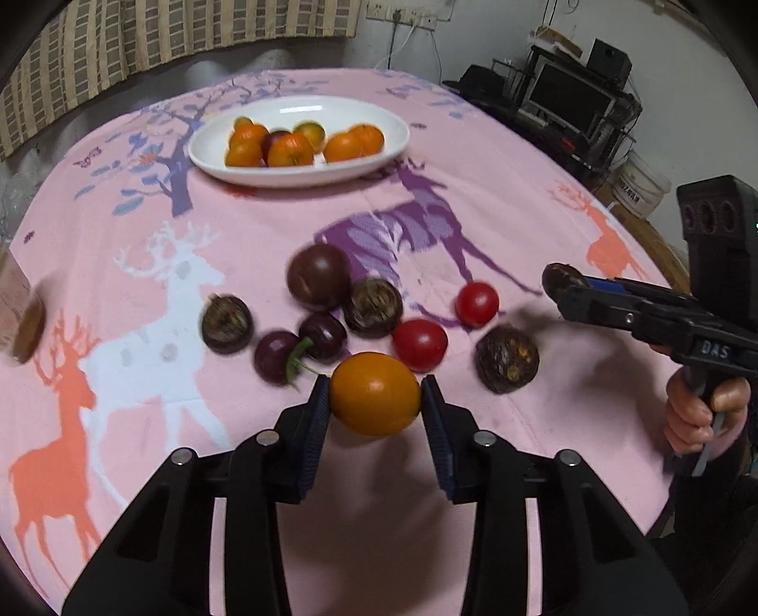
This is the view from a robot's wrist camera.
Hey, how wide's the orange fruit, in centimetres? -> 3.5 centimeters
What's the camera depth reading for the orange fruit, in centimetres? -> 10.1 centimeters
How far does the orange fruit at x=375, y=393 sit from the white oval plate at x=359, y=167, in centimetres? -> 20.3 centimeters
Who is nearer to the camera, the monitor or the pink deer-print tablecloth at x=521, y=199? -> The pink deer-print tablecloth
